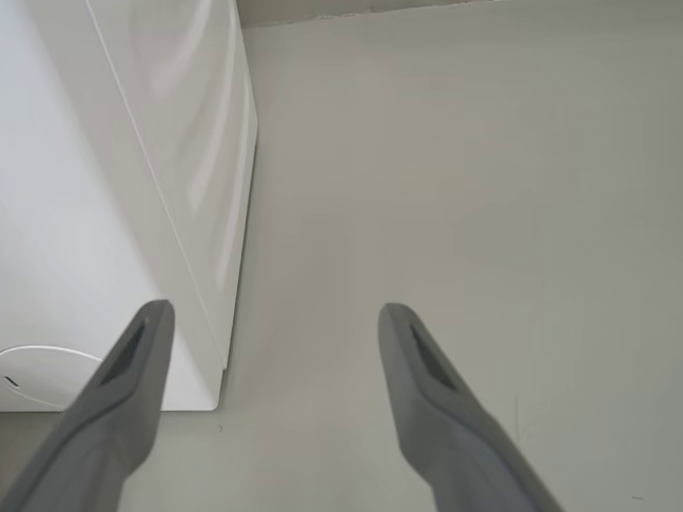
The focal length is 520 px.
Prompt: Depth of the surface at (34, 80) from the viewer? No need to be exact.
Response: 18 centimetres

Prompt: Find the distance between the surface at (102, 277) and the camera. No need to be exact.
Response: 27 centimetres

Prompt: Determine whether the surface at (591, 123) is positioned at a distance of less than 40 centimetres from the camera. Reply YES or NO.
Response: NO

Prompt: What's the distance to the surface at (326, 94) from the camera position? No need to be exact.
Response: 71 centimetres

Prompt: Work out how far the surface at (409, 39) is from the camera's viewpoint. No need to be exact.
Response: 79 centimetres

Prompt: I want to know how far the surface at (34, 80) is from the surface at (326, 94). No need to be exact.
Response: 56 centimetres

